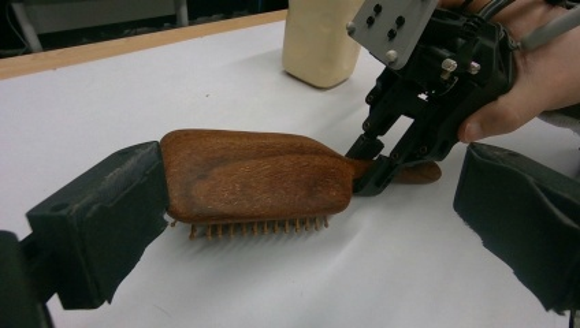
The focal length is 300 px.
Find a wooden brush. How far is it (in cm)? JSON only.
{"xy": [256, 182], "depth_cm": 18.1}
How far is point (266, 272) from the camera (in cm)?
18.8
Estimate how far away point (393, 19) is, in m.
0.162
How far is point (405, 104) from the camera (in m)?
0.225
